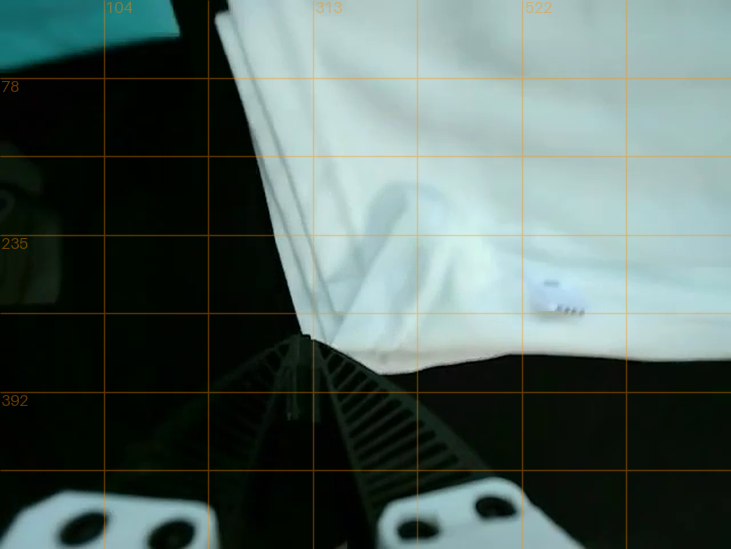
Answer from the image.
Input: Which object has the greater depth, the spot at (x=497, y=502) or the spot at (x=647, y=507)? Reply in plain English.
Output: That would be the spot at (x=647, y=507).
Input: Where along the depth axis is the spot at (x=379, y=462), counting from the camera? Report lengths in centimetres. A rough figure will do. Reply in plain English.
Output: Around 8 cm.
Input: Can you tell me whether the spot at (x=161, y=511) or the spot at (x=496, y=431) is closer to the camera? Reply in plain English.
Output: The spot at (x=161, y=511) sits closer.
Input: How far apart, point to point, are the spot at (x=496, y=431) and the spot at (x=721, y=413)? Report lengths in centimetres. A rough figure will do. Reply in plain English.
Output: 8 cm
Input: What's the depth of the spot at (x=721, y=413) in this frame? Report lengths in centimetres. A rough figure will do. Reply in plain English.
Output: Estimated at 18 cm.
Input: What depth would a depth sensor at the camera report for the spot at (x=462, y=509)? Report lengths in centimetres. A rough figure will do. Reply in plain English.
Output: The spot at (x=462, y=509) sits about 7 cm away.
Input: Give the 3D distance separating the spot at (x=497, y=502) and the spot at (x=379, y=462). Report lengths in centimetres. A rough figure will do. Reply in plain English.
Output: The distance is about 2 cm.
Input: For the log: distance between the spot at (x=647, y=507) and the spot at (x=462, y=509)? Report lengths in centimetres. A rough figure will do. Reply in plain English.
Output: Roughly 16 cm.
